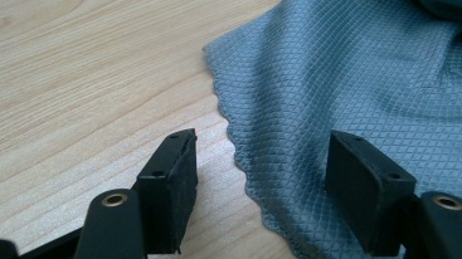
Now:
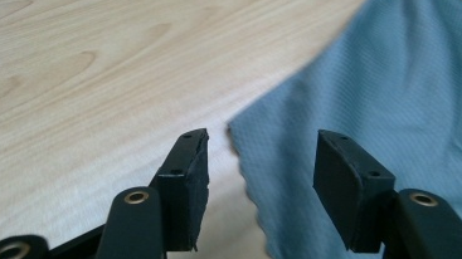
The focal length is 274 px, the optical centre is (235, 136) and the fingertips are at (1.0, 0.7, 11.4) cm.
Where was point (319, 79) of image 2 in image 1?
[295, 16]
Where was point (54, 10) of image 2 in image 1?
out of view
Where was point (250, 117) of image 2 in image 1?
[228, 42]
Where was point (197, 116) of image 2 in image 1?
[174, 43]
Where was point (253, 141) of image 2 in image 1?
[230, 64]
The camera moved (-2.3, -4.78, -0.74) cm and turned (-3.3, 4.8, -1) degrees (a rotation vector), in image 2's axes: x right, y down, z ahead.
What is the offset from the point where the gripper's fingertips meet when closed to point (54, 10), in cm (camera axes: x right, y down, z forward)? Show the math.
In image 1: out of view, so can't triangulate
Depth ~ 17.7 cm
Right of the camera = (x - centre x) * depth / focal length = (54 - 235) * 17.7 / 274 = -11.7 cm
Down from the camera = (y - centre y) * depth / focal length = (10 - 136) * 17.7 / 274 = -8.1 cm
Offset = (right, down, depth) - fingertips = (-11.7, -8.1, 17.7) - (1.0, 0.7, 11.4) = (-12.7, -8.8, 6.3) cm
Would closing now pinch that exact spot? no
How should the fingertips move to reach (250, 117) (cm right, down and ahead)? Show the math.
In image 1: (228, 42)
Lens distortion: small
Without the rotation = (228, 42) rotated by (3.3, -4.8, 1) degrees = (206, 23)
Shift in y = 23 - 117 = -94 px
Pixels from centre = 23 - 136 = -113 px
Depth = (focal length * move down - pixels from centre * move ahead) / shift = (274 * (-4.78) - (-113) * (-0.74)) / (-94) = (-1309.72 - 83.62) / (-94) = -1393.34 / (-94) = 14.8 cm
Right of the camera = (x - centre x) * depth / focal length = (250 - 235) * 14.8 / 274 = 0.8 cm
Down from the camera = (y - centre y) * depth / focal length = (117 - 136) * 14.8 / 274 = -1.0 cm
Offset = (right, down, depth) - fingertips = (0.8, -1.0, 14.8) - (1.0, 0.7, 11.4) = (-0.2, -1.7, 3.4) cm
Would closing now pinch that exact spot? no
